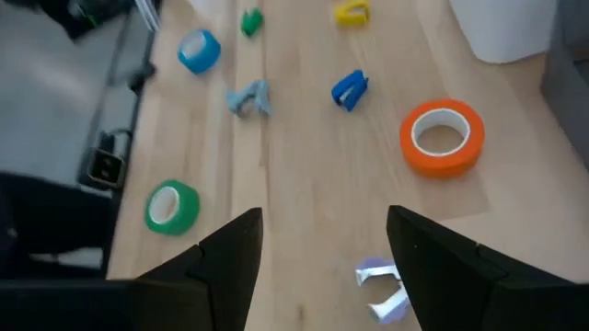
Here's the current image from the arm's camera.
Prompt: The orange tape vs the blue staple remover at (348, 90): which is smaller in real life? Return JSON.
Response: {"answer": "blue staple remover"}

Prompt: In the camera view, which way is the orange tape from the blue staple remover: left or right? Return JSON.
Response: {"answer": "right"}

